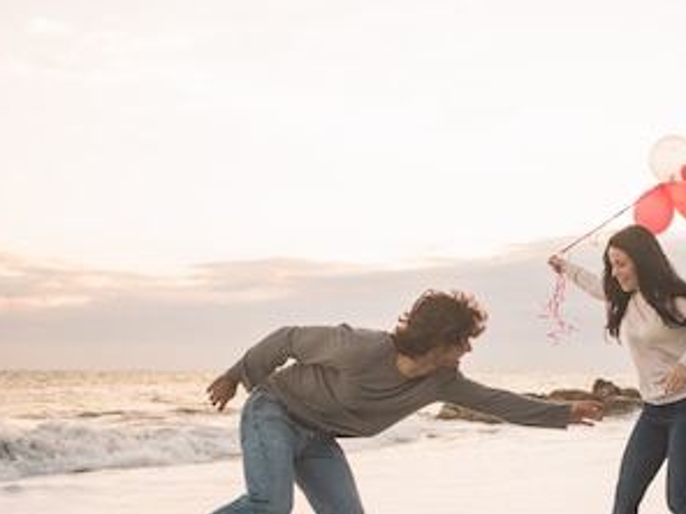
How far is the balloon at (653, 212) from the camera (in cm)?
702.3
